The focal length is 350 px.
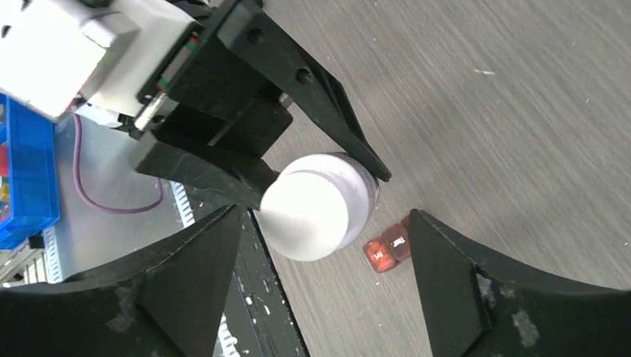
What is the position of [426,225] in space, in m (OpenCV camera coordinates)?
(0.039, 0.016, 0.120)

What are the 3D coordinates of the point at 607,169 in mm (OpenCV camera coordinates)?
(304, -10, 348)

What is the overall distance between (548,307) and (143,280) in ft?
0.252

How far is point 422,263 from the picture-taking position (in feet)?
0.410

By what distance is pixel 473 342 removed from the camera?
0.269 feet

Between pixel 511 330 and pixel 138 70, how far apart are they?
0.577 ft

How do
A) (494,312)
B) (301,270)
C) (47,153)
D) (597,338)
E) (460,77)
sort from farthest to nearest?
(47,153)
(301,270)
(460,77)
(494,312)
(597,338)

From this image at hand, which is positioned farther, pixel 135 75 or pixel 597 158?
pixel 597 158

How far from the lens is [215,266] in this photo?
0.122 meters

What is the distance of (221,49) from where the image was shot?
170 millimetres

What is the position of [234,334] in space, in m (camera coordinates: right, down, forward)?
(-0.119, 0.230, 0.519)

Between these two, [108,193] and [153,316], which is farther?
[108,193]

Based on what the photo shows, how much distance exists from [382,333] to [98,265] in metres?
0.565

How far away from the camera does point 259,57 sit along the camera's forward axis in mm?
166

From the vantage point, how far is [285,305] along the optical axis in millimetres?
492

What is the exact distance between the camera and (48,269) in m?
0.756

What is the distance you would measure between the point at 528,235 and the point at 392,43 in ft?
0.991

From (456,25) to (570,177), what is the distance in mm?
233

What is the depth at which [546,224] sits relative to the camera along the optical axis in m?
0.365

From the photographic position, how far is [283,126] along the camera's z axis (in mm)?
249

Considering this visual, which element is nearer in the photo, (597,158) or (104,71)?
(104,71)

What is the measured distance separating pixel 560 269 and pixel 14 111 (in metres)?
1.009

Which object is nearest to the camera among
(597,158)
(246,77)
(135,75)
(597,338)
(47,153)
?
(597,338)
